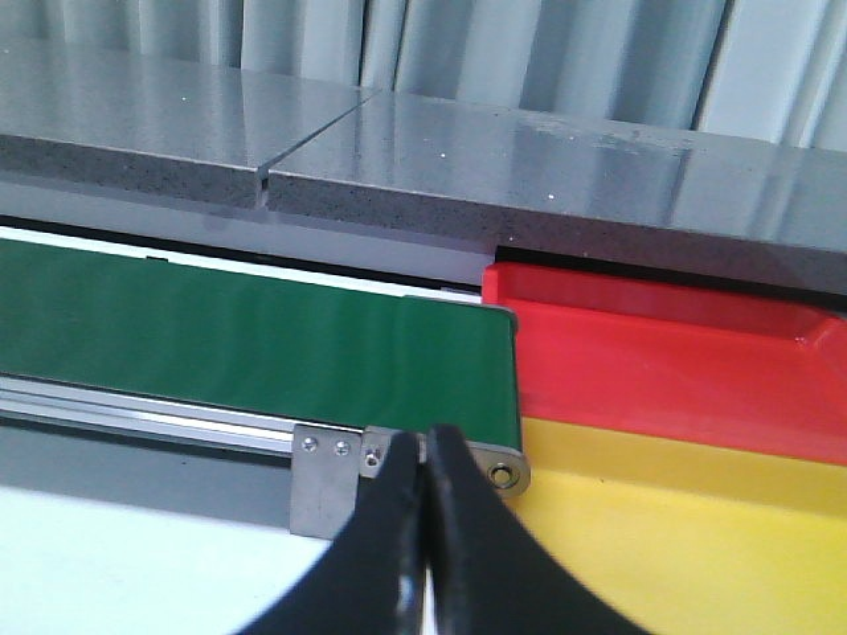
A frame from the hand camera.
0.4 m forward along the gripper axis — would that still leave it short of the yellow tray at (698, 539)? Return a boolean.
False
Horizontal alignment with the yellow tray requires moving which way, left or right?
Right
